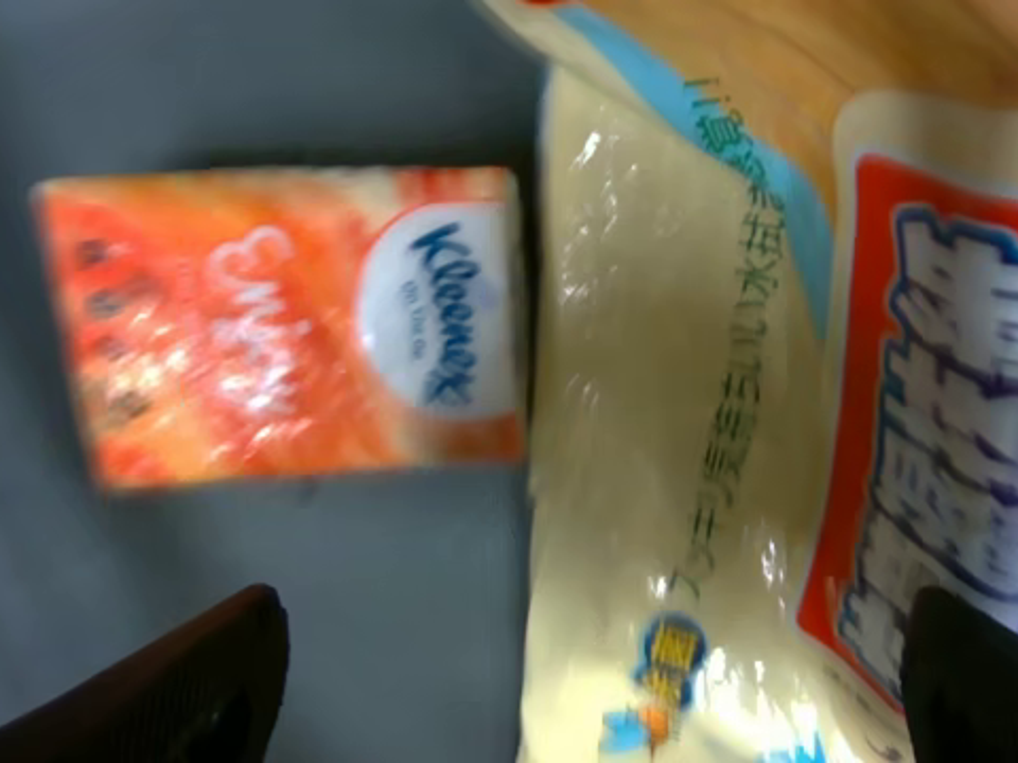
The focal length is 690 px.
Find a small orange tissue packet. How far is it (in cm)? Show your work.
Pixel: (289, 297)
Endpoints: (65, 335), (516, 310)
Apparent span = √((516 − 65)² + (335 − 310)²) = 452 px
Actual span ≈ 7.4 cm
Distance = focal length × actual span ÷ apparent span = 690 × 7.4 ÷ 452 = 11.3 cm
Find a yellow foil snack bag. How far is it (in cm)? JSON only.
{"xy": [887, 189], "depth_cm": 8.1}
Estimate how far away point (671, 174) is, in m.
0.110
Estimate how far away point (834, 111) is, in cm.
8.2
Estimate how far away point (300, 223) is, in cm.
11.0
